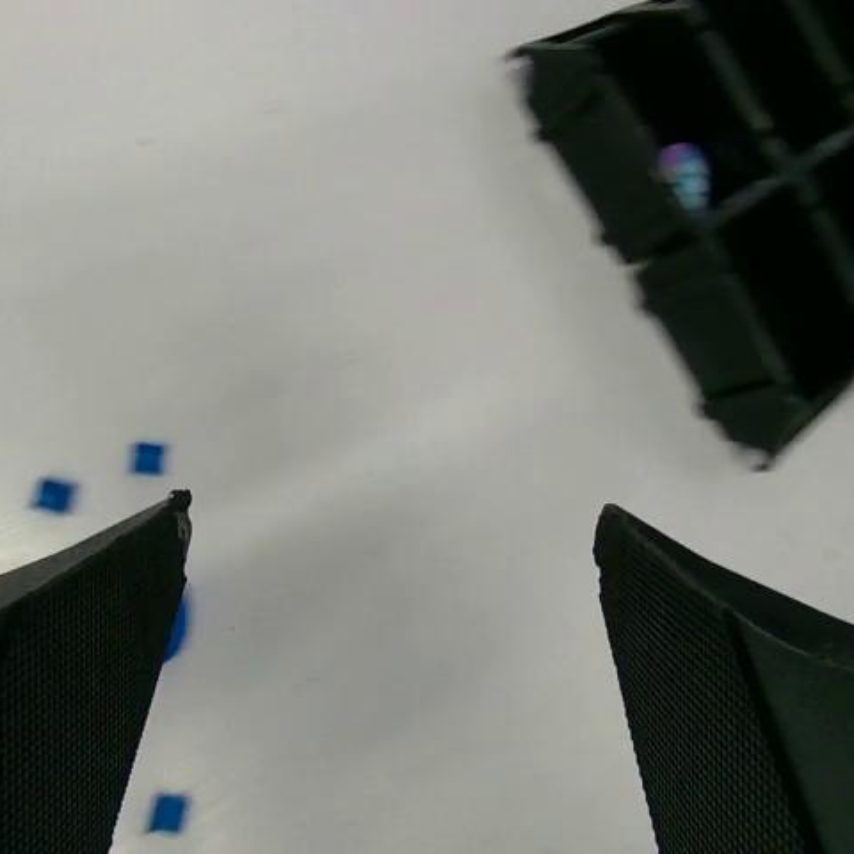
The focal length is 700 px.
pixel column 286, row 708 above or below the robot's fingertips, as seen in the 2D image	below
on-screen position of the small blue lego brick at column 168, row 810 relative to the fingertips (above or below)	below
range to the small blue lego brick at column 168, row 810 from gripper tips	27 cm
